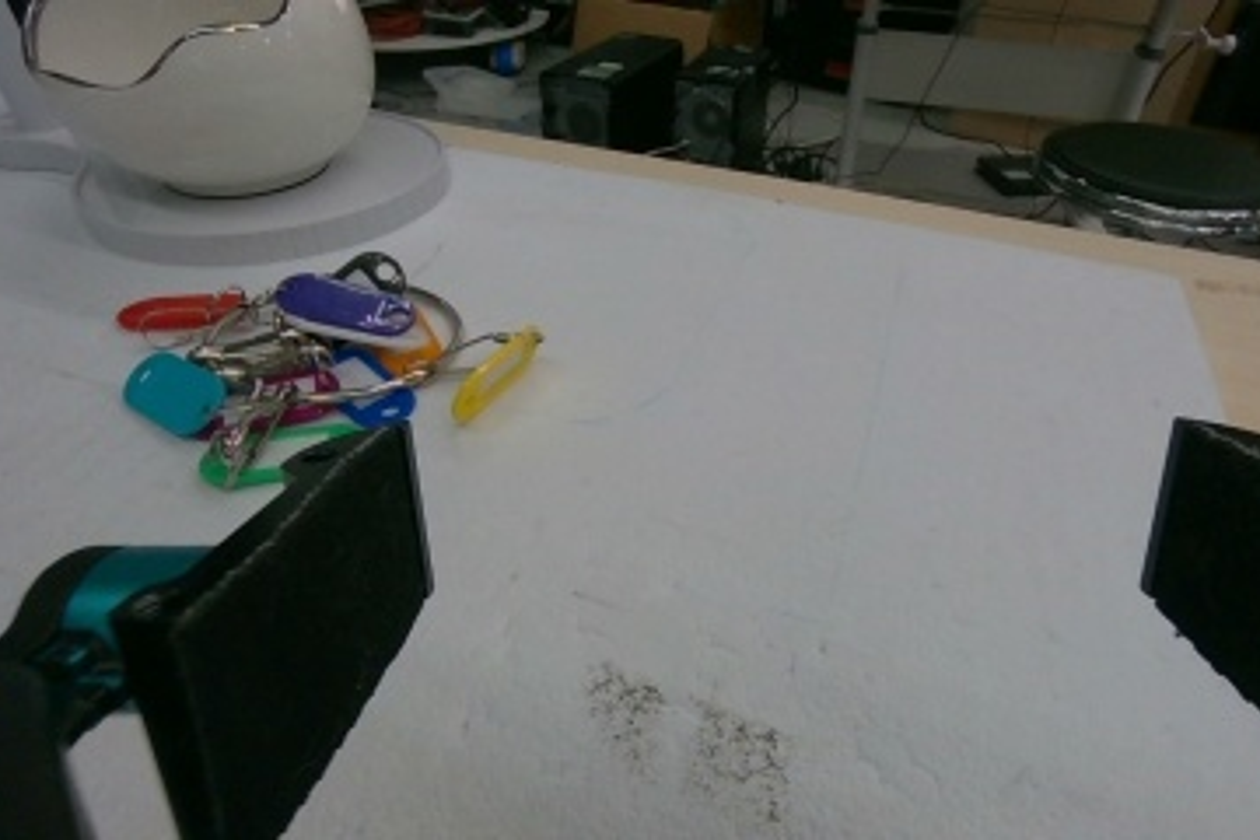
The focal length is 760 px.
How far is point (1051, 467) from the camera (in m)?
0.247
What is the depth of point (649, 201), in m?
0.392
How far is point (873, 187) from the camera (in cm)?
203.8
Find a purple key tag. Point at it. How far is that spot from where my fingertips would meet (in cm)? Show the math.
Where the fingertips would meet: pixel (763, 463), depth ≈ 11.2 cm
Purple key tag: pixel (330, 306), depth ≈ 26.9 cm
Forward = object depth − fingertip depth = 26.9 − 11.2 = 15.7 cm
Right of the fingertips ≈ -14.1 cm
Down from the fingertips ≈ -4.6 cm
Distance = √(forward² + right² + down²) = √(15.7² + (-14.1)² + (-4.6)²) = 21.6 cm
